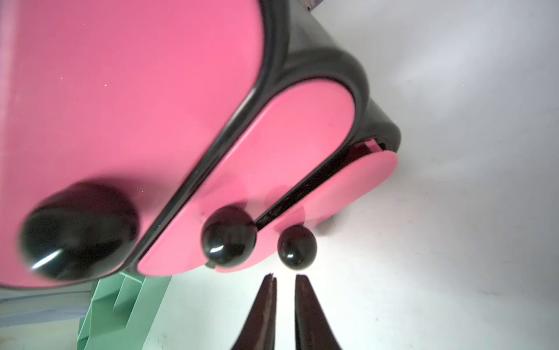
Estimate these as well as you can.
Question: How much more must the gripper move forward for its fingers to be level with the lowest knob at (297, 251)? Reply in plain English.
Answer: Roughly 31 millimetres.

Question: Does the direction the gripper faces take it within 30 millimetres of the lowest knob at (297, 251)? Answer yes or no.
Answer: Yes.

